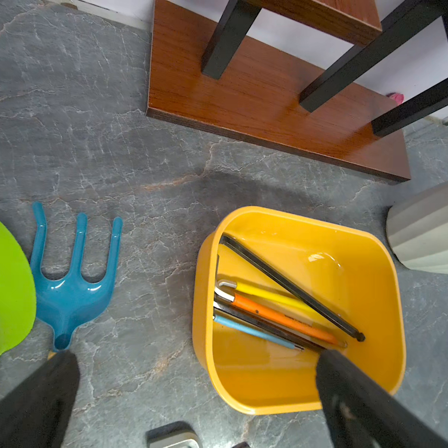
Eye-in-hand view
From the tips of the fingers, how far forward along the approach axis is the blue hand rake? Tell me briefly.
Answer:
Approximately 0.104 m.
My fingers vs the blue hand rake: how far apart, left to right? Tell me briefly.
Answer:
About 0.104 m left.
